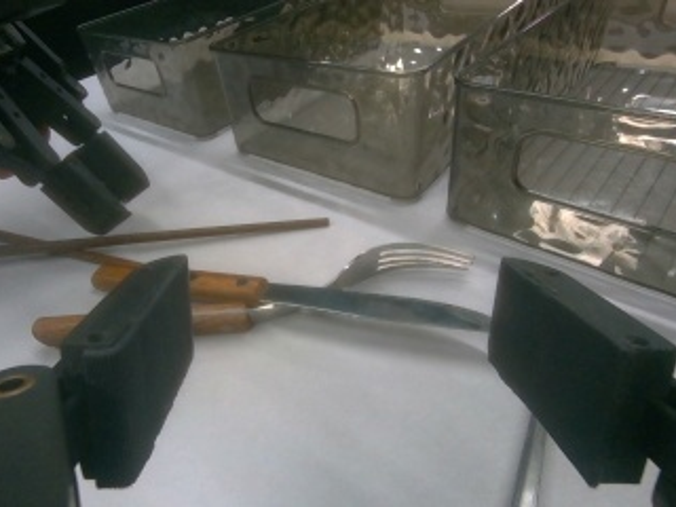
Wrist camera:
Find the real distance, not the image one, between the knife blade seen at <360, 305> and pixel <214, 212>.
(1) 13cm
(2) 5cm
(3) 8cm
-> 1
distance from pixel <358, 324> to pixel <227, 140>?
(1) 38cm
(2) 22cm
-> 2
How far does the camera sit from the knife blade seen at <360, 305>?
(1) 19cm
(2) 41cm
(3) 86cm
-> 1
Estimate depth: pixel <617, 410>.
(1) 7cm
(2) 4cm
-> 1
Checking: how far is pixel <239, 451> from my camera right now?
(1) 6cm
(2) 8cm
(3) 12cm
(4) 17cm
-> 4
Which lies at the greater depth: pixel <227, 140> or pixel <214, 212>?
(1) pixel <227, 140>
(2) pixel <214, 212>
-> 1
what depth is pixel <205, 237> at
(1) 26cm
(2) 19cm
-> 1
